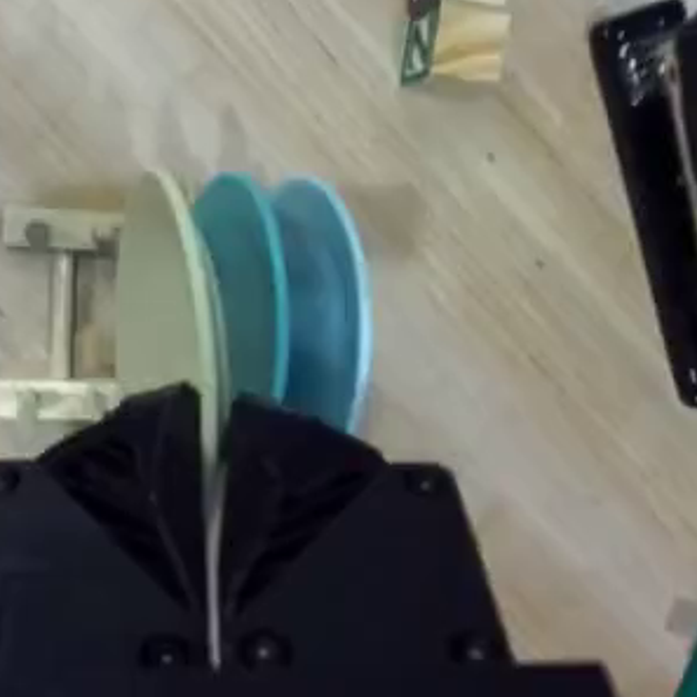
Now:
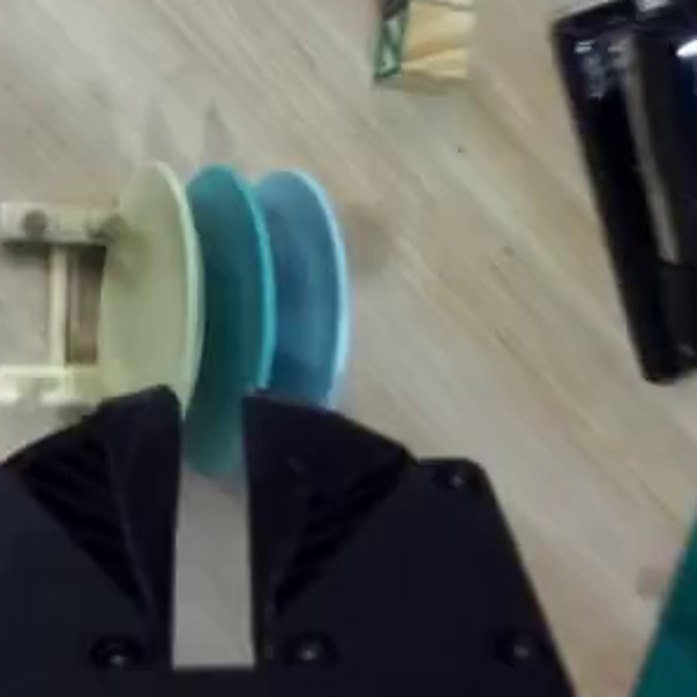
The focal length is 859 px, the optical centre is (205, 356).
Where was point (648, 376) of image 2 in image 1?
[687, 400]
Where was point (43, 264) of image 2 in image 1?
[48, 270]
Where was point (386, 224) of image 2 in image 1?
[410, 233]
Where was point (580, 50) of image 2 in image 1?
[621, 55]
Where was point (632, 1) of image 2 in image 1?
[678, 5]
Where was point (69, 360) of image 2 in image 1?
[72, 372]
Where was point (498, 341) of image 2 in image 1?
[528, 360]
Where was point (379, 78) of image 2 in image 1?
[406, 81]
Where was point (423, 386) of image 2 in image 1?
[447, 406]
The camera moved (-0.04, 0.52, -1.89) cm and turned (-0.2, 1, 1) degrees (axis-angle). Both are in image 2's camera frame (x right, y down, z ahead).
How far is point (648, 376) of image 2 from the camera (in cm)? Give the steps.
Same point in image 1: (687, 400)
Lens distortion: small
Without the rotation = (687, 400) rotated by (0.2, -1, -1) degrees = (668, 388)
Disparity in x = 668 - 648 = 20 px
Pixels from centre = 668 - 205 = 463 px
Depth = (focal length * move right - pixels from centre * move ahead) / disparity = (859 * (-0.04) - 463 * (-1.89)) / 20 = (-34.36 - (-875.07)) / 20 = 840.71 / 20 = 42.0 cm
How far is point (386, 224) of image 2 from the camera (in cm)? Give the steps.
Same point in image 1: (410, 233)
Lens distortion: small
Without the rotation = (410, 233) rotated by (0.2, -1, -1) degrees = (392, 227)
Disparity in x = 392 - 386 = 6 px, too small to triangulate
Estimated depth ~ 39.4 cm
